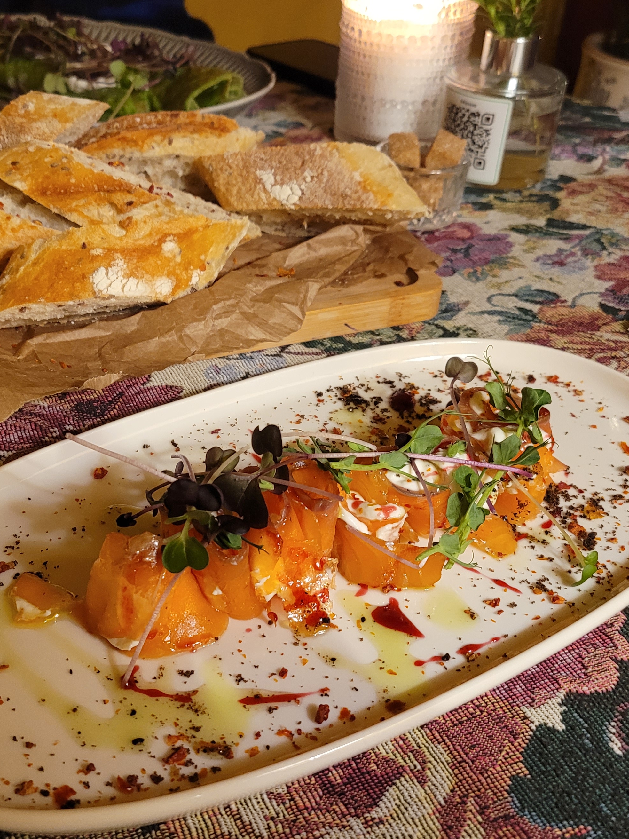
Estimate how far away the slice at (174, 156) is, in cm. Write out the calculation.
Opposite edges: (75, 145), (263, 135)
True size ≈ 9.6 cm
Size in the image = √((263 - 75)² + (145 - 135)²) = 188 px
Focal length ≈ 970 px
Depth = focal length · true size / size in the image = 970 · 9.6 / 188 = 49.5 cm
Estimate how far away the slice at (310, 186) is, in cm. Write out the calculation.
Opposite edges: (194, 162), (426, 213)
True size ≈ 11.6 cm
Size in the image = √((426 - 194)² + (213 - 162)²) = 238 px
Depth = focal length · true size / size in the image = 970 · 11.6 / 238 = 47.3 cm
